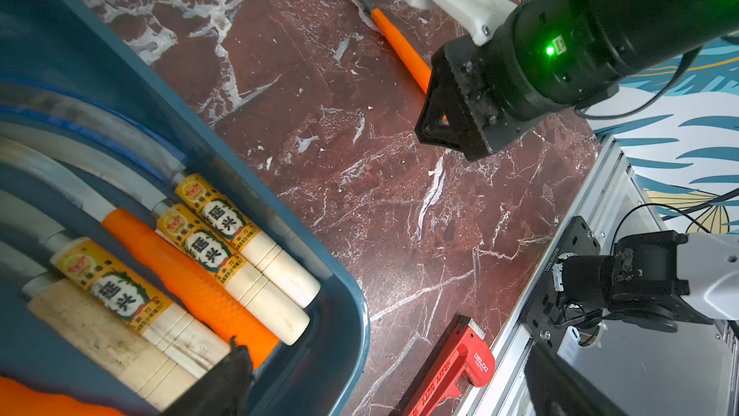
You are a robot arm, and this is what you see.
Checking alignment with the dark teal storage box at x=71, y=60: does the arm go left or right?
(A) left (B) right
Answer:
A
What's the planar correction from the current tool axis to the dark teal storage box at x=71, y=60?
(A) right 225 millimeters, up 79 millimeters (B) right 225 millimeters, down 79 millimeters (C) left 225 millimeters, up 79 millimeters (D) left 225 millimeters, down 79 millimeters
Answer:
C
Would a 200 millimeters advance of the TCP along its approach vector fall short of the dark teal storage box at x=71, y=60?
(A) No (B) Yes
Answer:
A
